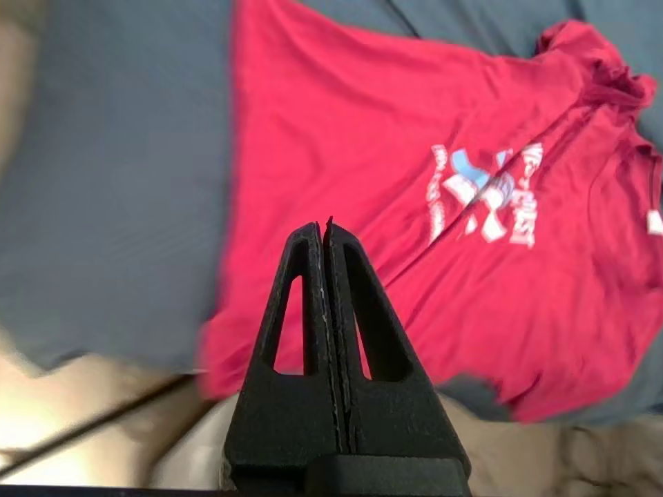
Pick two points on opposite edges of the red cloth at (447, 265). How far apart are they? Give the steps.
Real size ≈ 36.8 cm
Edges: (438, 383), (464, 47)
Apparent size = √((464 − 438)² + (383 − 47)²) = 337 px
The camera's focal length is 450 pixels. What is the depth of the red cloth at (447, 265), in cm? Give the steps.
Depth = focal length × real size / apparent size = 450 × 36.8 / 337 = 49.1 cm
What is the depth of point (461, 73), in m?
0.49
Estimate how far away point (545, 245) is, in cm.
48.7
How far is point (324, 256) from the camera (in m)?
0.11
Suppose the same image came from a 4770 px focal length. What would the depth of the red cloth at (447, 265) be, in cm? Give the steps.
Depth = focal length × real size / apparent size = 4770 × 36.8 / 337 = 520.9 cm
